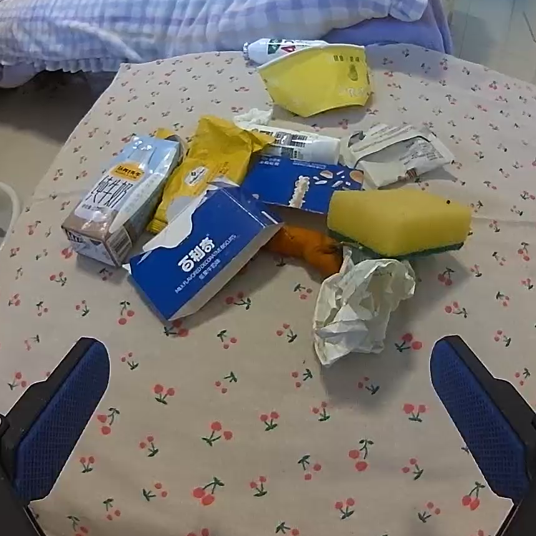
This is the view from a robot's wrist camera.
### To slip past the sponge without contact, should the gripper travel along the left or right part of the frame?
left

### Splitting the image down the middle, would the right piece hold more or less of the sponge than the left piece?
more

